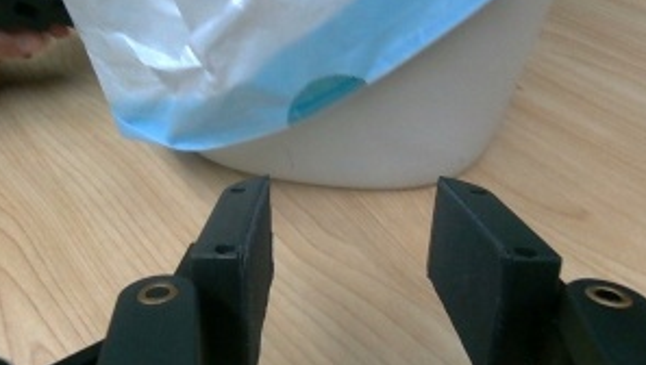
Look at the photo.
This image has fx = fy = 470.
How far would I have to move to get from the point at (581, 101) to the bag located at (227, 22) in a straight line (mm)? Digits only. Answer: 231
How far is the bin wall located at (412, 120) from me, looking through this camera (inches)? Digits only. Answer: 7.9
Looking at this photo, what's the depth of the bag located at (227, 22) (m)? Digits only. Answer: 0.142
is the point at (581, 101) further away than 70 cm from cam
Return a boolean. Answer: false
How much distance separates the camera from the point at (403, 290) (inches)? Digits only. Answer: 8.1
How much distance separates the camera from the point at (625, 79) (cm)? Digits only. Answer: 29.7
